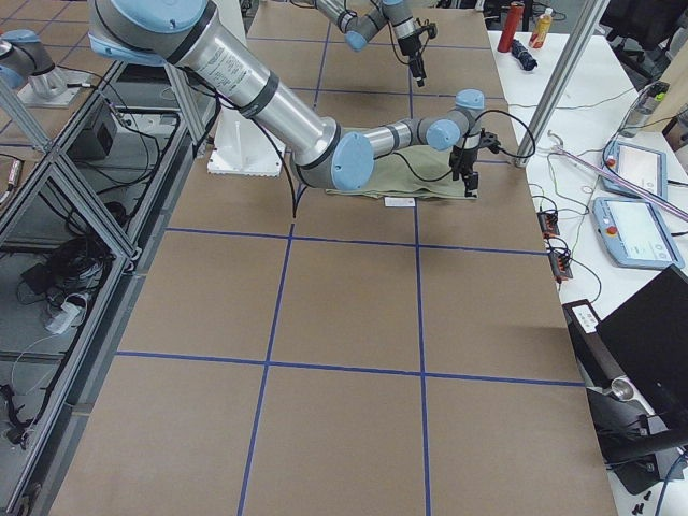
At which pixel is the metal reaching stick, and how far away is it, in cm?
(576, 161), 160.3 cm
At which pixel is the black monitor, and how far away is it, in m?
(638, 353), 0.902 m
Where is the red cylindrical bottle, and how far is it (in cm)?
(511, 26), 197.1 cm
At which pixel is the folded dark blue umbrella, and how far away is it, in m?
(518, 49), 2.036 m
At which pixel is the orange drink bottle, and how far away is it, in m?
(542, 28), 2.040 m
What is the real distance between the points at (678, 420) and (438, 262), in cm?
65.1
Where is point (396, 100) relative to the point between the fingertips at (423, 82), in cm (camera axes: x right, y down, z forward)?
-7.0, -1.5, 21.5
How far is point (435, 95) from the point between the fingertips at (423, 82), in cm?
25.3
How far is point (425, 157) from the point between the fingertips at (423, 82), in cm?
27.7
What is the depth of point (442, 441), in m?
0.915
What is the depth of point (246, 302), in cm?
112.1
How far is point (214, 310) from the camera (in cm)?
111.0
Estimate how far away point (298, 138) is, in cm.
74.2
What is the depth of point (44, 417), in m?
1.625
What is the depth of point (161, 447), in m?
0.910
